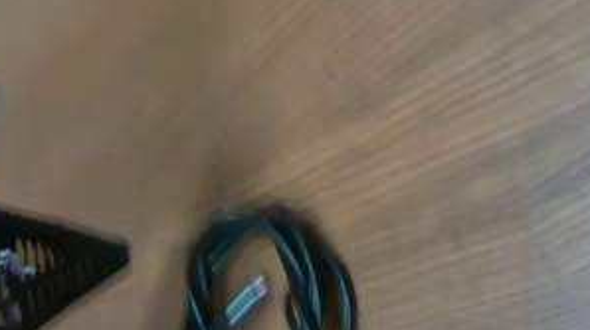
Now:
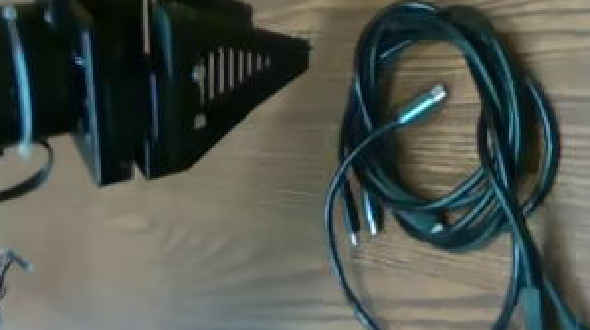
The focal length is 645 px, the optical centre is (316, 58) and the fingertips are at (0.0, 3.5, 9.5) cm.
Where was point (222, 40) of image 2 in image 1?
[41, 234]
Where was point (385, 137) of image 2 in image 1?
out of view
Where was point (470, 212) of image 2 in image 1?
out of view
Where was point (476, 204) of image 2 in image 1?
out of view
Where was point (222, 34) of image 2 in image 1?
[41, 228]
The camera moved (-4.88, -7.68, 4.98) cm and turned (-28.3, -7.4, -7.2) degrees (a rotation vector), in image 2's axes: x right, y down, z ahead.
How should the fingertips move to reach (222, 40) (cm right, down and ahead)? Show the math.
Same point in image 1: (41, 234)
Lens distortion: small
Without the rotation = (41, 234) rotated by (28.3, 7.4, 7.2) degrees = (137, -121)
Disparity in y = -121 - 40 = -161 px
Pixels from centre = -121 - 58 = -179 px
Depth = (focal length × move down - pixels from centre × move ahead) / disparity = (645 × (-7.68) - (-179) × 4.98) / (-161) = (-4953.6 - (-891.42)) / (-161) = -4062.18 / (-161) = 25.2 cm
Right of the camera = (x - centre x) × depth / focal length = (222 - 316) × 25.2 / 645 = -3.7 cm
Down from the camera = (y - centre y) × depth / focal length = (40 - 58) × 25.2 / 645 = -0.7 cm
From the fingertips = (right, down, depth) - fingertips = (-3.7, -0.7, 25.2) - (0.0, 3.5, 9.5) = (-3.7, -4.2, 15.7) cm
Between the fingers? no
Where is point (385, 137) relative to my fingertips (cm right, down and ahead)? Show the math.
Same point in image 1: out of view, so can't triangulate
Depth ≈ 35.4 cm
Right of the camera = (x - centre x) × depth / focal length = (385 - 316) × 35.4 / 645 = 3.8 cm
Down from the camera = (y - centre y) × depth / focal length = (137 - 58) × 35.4 / 645 = 4.3 cm
From the fingertips = (right, down, depth) - fingertips = (3.8, 4.3, 35.4) - (0.0, 3.5, 9.5) = (3.8, 0.8, 25.9) cm
Between the fingers? no
